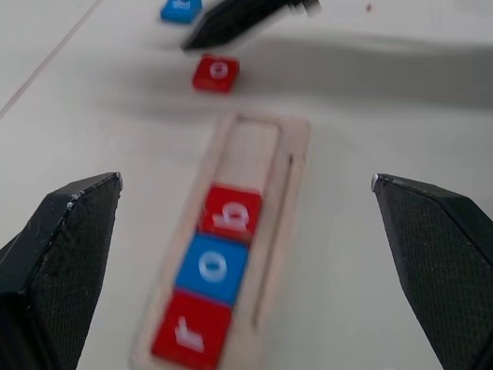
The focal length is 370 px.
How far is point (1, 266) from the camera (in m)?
0.06
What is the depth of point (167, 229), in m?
0.21
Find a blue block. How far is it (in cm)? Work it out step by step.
Position in the image: (212, 268)
Endpoints: (185, 258), (242, 277)
Span in pixels = √((242 − 185)² + (277 − 258)²) = 60 px
Real span ≈ 3.1 cm
Depth = focal length × real span / span in pixels = 370 × 3.1 / 60 = 19.1 cm
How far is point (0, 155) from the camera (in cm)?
25.0
